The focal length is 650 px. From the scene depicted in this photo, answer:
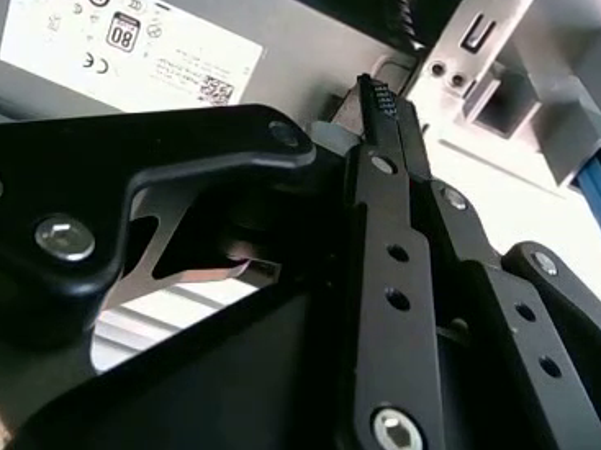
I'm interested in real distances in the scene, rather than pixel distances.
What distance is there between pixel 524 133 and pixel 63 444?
36.7 cm

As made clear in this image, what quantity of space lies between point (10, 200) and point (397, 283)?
0.160ft

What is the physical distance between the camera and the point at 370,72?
0.20 metres

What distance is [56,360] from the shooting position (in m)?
0.07

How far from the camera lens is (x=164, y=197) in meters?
0.10

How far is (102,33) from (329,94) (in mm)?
75

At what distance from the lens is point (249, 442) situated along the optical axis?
0.07 metres

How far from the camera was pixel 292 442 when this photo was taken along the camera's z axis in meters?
0.07

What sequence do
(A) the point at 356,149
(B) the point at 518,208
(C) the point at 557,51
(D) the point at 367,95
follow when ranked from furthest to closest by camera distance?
(B) the point at 518,208 → (C) the point at 557,51 → (D) the point at 367,95 → (A) the point at 356,149

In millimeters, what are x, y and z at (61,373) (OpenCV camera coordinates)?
(-26, 16, 73)

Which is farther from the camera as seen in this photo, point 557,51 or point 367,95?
point 557,51

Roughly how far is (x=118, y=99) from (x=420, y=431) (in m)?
0.18

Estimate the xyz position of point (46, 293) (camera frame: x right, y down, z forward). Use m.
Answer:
(-0.027, 0.007, 0.070)

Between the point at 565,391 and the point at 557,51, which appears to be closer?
the point at 565,391

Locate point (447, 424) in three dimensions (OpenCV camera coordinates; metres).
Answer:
(0.017, 0.023, 0.077)

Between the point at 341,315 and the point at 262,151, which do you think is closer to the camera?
the point at 341,315

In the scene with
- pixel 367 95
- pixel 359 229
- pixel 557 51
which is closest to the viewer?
pixel 359 229

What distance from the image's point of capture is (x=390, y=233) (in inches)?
3.86

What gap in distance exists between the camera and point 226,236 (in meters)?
0.11

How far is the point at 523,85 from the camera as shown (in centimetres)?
34.3

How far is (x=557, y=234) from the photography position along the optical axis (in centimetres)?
43.1

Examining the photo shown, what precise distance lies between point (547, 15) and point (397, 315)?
30.9 cm

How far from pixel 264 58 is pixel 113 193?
129mm
